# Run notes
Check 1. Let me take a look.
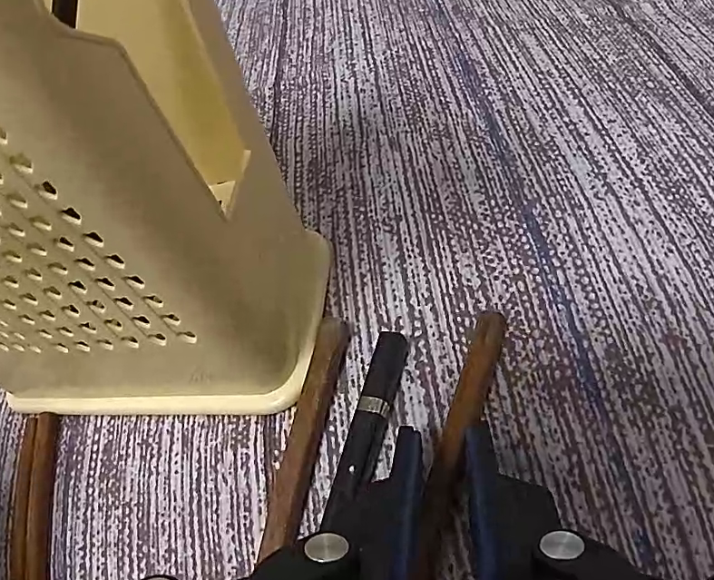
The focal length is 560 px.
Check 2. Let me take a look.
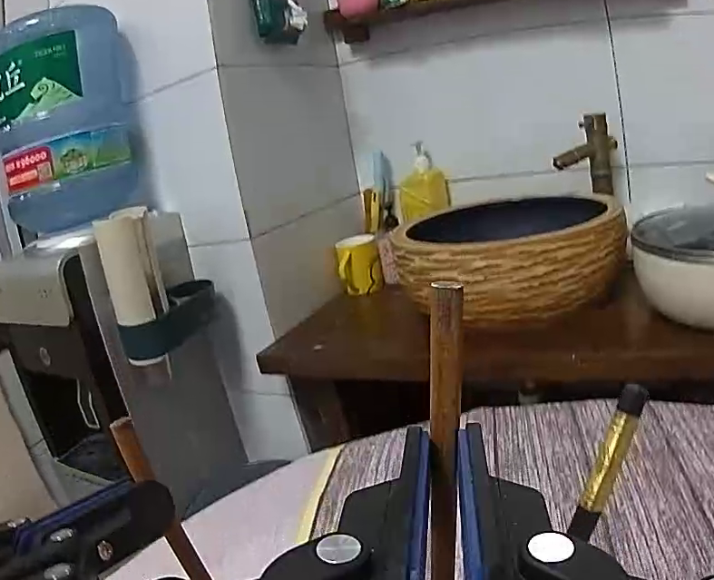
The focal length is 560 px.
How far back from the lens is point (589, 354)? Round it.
66 cm.
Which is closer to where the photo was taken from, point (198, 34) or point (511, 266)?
Point (511, 266).
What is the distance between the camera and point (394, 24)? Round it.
109 cm.
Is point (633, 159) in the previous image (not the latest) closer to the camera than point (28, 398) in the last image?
Yes.
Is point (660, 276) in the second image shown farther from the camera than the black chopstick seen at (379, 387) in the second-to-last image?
Yes.
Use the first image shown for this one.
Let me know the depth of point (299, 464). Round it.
13 cm.
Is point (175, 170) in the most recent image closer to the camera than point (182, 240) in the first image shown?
No.
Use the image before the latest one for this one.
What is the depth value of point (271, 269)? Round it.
14 cm.
